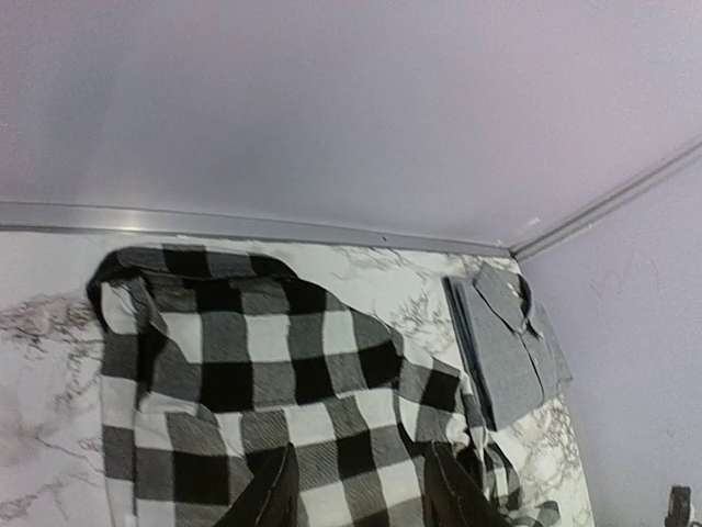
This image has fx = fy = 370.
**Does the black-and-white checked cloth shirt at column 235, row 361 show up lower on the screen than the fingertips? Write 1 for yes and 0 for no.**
0.

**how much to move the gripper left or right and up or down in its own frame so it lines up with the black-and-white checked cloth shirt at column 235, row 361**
Left by 0.094 meters, down by 0.085 meters.

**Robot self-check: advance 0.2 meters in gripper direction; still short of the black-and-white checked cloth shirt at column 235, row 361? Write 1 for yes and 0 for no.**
0

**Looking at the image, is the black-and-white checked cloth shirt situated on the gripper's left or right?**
Left.

